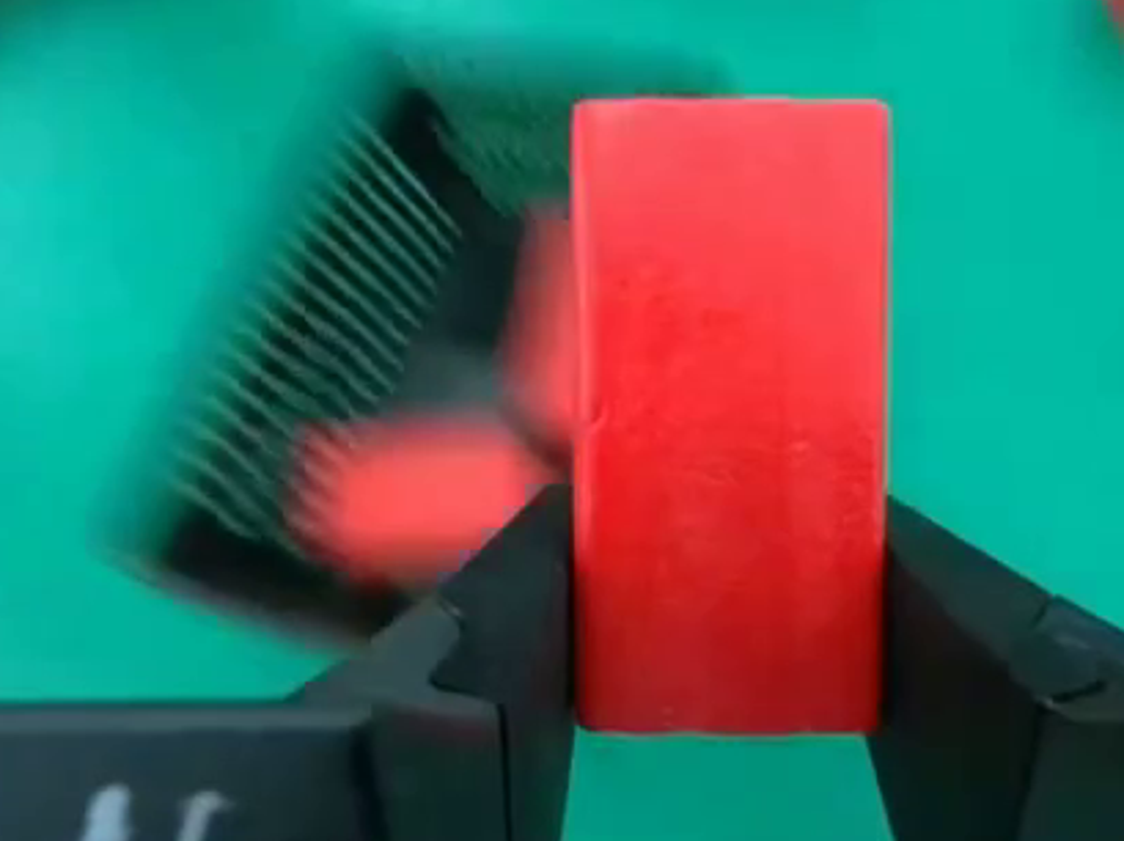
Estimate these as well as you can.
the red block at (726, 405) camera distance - 8.2 centimetres
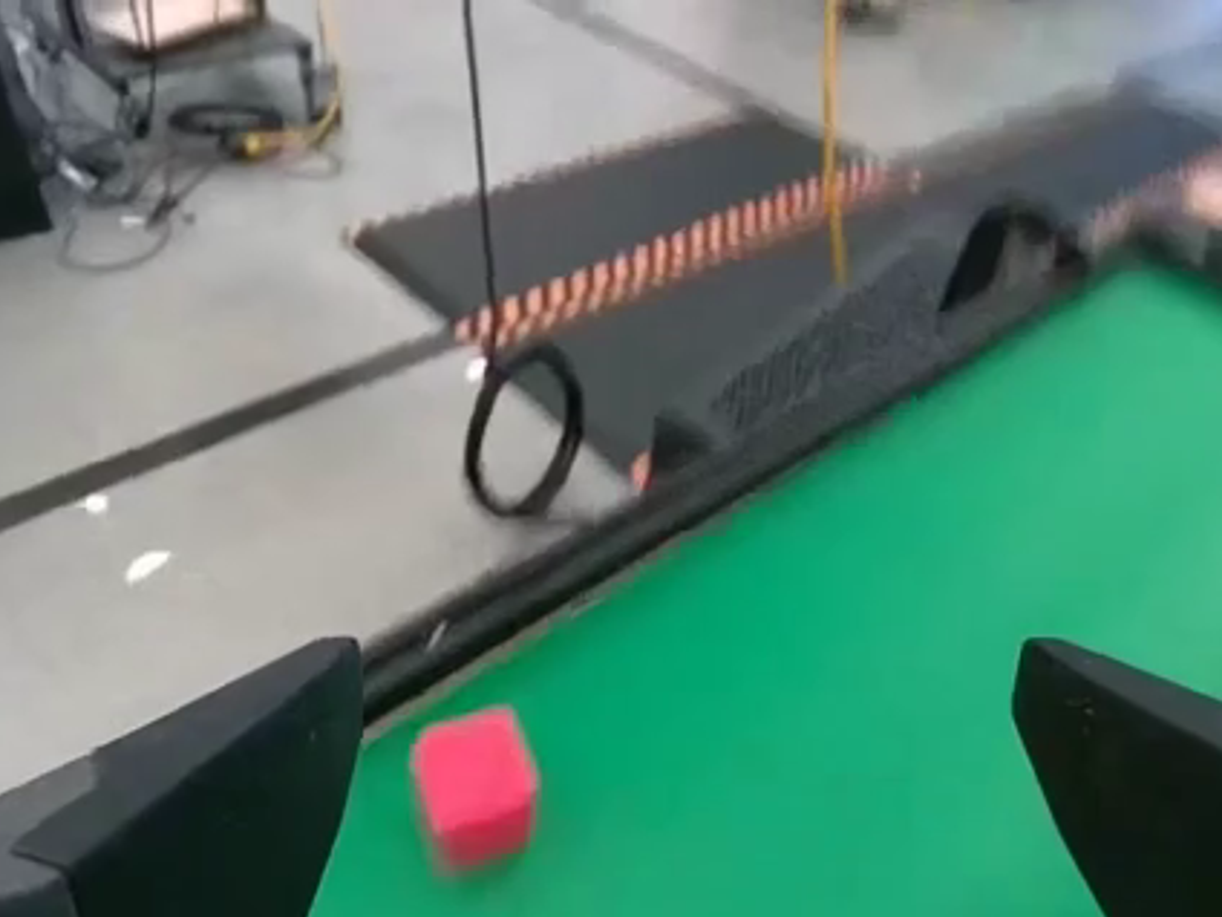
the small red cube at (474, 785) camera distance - 27.9 centimetres
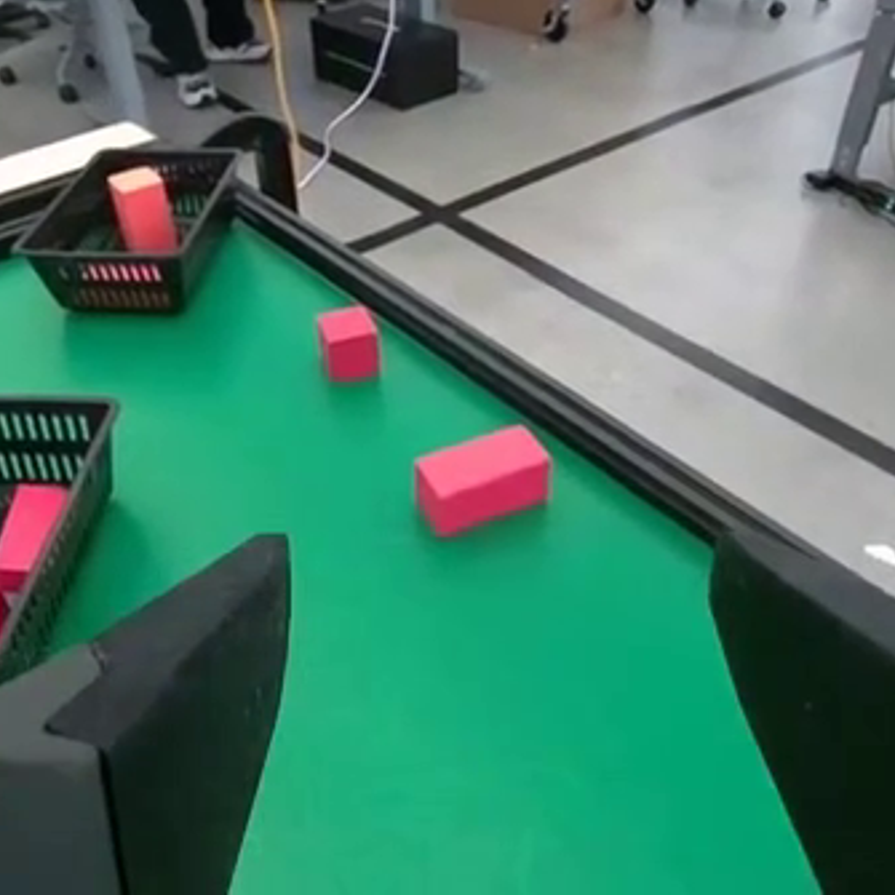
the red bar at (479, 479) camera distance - 40.9 centimetres
